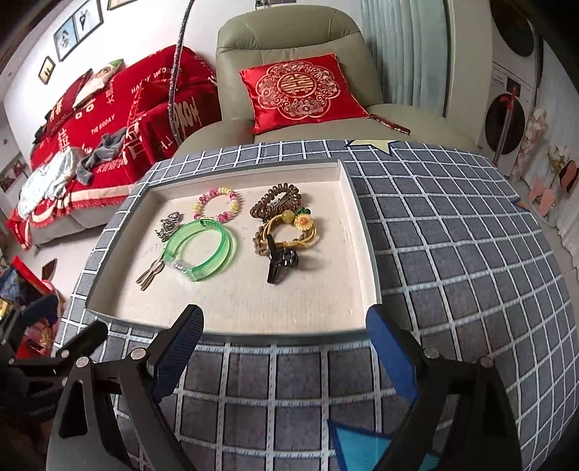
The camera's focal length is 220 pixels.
- What's the range from the camera to the silver brooch @ (170, 225) (inches)? Round it.
- 10 inches
- I'd like the distance from the camera to the spot at pixel (385, 156). Measure in inches. Round it.
- 12 inches
- How far is the red cushion @ (300, 91) from me, looking through this camera (inches)? Round it.
- 26 inches
- Which of these is closer to the viewer: the beige hair clip @ (150, 277) or the shallow cream-lined tray @ (253, 312)?
- the shallow cream-lined tray
